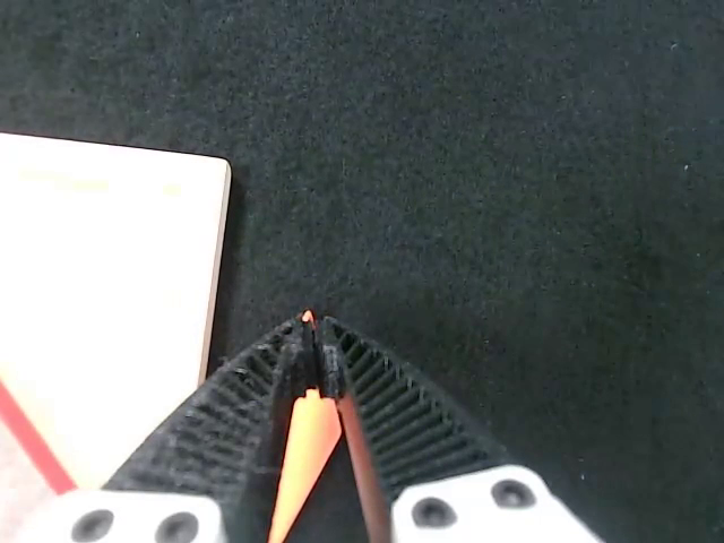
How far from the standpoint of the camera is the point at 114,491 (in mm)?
79

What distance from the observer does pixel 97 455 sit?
5.49 inches

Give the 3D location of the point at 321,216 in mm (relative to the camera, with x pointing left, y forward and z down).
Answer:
(10, 161, -15)

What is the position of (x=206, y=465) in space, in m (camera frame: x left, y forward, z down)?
(0.024, 0.085, 0.033)

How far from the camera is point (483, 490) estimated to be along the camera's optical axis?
0.079 meters

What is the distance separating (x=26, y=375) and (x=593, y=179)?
182 mm

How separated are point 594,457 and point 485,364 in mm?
41

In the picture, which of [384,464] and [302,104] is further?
[302,104]

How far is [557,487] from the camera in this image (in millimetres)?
150

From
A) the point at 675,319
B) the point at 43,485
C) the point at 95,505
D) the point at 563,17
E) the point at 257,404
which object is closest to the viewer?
the point at 95,505

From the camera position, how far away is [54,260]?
0.149 m

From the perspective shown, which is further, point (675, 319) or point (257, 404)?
point (675, 319)

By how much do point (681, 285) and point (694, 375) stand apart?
0.093 feet

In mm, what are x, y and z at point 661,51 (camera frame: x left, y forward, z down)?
(-110, 186, -77)

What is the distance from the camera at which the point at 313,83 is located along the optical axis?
17.1 centimetres

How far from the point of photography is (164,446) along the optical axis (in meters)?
0.089

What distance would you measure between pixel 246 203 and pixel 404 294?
0.057 m

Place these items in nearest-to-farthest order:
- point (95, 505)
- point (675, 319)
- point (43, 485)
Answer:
point (95, 505) → point (43, 485) → point (675, 319)

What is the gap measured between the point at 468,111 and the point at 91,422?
5.87 inches

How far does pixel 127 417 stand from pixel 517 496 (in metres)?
0.107

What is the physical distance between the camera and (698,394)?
15.9 cm

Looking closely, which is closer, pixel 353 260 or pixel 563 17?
pixel 353 260

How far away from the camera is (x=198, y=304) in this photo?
0.489ft
